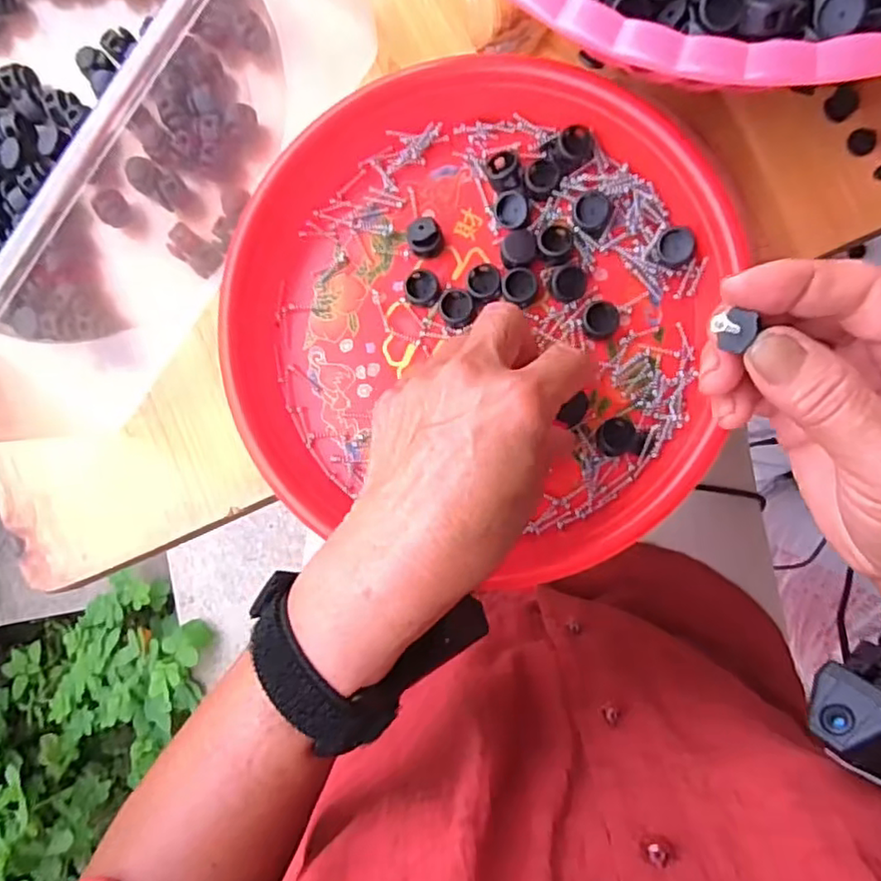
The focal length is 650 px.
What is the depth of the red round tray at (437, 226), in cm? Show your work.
Opposite edges: (224, 266), (747, 266)
Actual span ≈ 24.8 cm
Apparent span = 747 - 224 = 523 px
Depth = focal length · actual span / apparent span = 650 · 24.8 / 523 = 30.8 cm
